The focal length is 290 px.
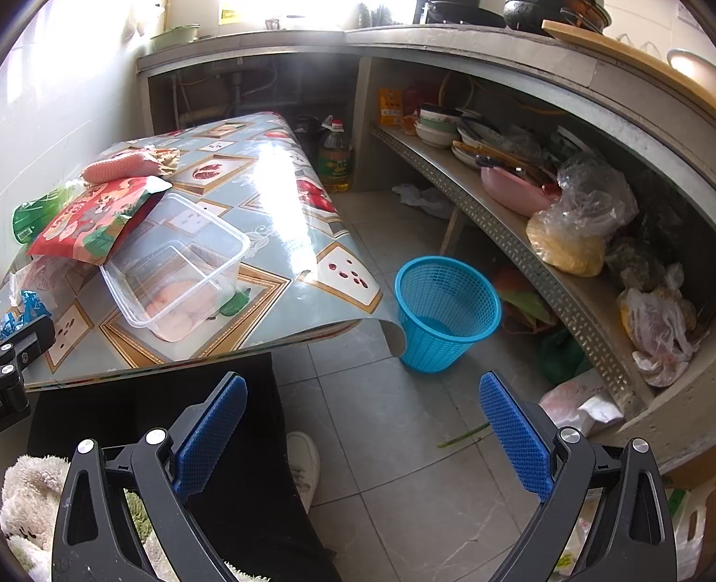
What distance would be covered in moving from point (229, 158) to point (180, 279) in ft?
0.972

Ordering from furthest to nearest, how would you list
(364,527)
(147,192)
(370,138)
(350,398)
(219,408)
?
(370,138), (350,398), (364,527), (147,192), (219,408)

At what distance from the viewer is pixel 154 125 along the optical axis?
93.8 centimetres

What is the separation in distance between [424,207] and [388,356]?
79.4 cm

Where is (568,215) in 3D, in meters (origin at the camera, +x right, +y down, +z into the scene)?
(0.375, -0.136, 0.393)

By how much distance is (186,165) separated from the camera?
401 millimetres

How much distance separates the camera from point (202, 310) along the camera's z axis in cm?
19.7

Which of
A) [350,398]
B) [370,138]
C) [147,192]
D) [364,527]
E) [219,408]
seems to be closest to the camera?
[219,408]

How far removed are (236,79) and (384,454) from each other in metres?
1.738

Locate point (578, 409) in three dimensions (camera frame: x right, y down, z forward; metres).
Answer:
(0.403, 0.218, 0.371)

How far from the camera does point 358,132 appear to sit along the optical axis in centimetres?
113.9

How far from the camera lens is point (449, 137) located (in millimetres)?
832

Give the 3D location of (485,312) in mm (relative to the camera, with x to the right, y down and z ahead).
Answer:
(301, 50, 627)

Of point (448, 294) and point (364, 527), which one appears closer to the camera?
point (364, 527)

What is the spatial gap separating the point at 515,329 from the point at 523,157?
52.2 centimetres

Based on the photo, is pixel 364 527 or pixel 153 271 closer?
pixel 153 271

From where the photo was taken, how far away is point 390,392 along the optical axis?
638 millimetres

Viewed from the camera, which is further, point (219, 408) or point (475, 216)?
point (475, 216)

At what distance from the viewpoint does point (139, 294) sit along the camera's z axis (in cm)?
20.0

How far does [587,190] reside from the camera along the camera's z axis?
1.186 ft

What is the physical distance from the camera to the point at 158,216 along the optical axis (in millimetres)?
287

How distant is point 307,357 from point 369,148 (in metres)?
0.964

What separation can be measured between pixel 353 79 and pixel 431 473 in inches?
70.89
